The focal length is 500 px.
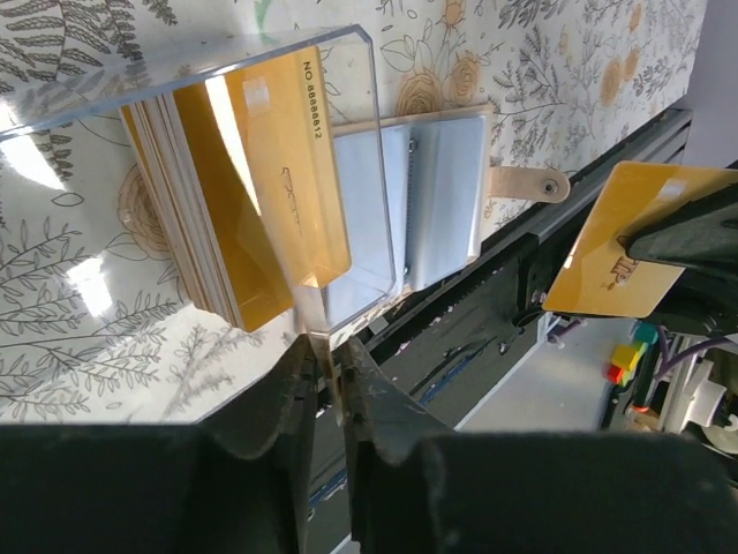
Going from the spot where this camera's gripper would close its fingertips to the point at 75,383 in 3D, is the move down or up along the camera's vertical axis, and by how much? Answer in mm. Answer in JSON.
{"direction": "down", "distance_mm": 19}

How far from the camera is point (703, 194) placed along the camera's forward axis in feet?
0.671

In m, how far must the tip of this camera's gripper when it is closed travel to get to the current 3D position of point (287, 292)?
0.037

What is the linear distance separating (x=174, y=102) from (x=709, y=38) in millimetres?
672

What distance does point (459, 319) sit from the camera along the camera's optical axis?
0.369 metres

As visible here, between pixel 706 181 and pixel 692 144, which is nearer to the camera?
pixel 706 181

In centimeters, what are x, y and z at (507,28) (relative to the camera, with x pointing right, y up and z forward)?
(8.3, 15.0, 30.4)

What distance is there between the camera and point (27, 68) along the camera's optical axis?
0.448 feet

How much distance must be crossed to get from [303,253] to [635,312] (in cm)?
17.2

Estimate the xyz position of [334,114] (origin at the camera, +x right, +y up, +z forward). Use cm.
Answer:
(-1.6, 7.4, 22.7)

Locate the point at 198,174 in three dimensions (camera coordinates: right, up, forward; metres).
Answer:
(-0.049, 0.029, 0.140)

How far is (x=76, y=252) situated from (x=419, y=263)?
7.25 inches

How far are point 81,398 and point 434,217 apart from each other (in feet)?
0.646

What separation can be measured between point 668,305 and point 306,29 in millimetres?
345

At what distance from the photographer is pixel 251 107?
0.481 feet

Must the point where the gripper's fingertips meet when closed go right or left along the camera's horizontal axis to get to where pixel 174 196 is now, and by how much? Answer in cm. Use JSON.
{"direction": "left", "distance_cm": 5.0}

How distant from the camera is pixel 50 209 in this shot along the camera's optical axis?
0.497 ft

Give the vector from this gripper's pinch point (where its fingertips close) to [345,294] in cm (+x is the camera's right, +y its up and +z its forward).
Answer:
(0.0, 1.1, 11.4)

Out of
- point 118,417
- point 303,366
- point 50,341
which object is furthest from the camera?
point 118,417

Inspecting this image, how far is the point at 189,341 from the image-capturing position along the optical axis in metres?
0.205

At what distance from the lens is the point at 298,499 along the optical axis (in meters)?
0.093

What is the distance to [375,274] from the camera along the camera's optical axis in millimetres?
271

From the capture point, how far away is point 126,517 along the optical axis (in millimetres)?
29

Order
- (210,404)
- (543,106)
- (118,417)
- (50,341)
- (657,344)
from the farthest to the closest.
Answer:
(657,344)
(543,106)
(210,404)
(118,417)
(50,341)

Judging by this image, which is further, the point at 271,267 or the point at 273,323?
the point at 273,323

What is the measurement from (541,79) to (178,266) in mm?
286

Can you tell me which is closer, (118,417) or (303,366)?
(303,366)
